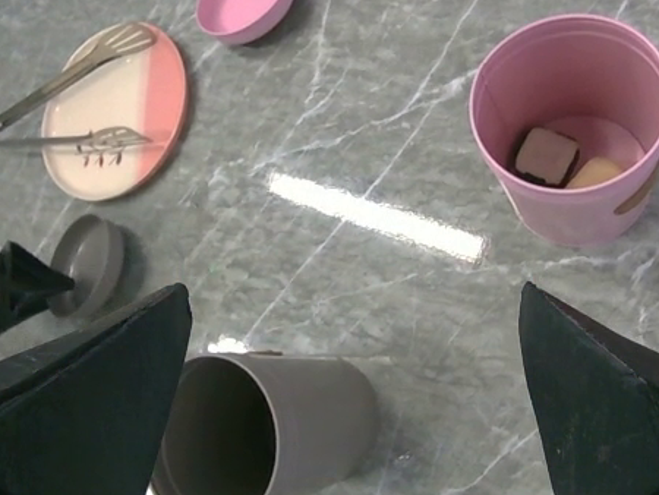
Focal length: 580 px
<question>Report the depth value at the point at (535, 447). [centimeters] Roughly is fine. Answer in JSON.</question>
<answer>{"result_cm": 42}</answer>
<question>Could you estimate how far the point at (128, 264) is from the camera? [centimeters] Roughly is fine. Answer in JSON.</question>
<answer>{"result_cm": 62}</answer>
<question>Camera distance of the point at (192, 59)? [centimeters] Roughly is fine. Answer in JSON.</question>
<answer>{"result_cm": 64}</answer>
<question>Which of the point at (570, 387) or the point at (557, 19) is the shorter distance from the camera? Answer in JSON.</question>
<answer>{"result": "point at (570, 387)"}</answer>
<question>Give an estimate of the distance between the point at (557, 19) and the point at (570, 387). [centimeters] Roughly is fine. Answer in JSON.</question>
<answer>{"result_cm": 27}</answer>
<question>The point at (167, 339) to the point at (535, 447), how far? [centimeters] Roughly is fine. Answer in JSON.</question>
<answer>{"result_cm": 36}</answer>
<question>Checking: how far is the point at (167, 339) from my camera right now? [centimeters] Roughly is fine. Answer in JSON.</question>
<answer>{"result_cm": 14}</answer>
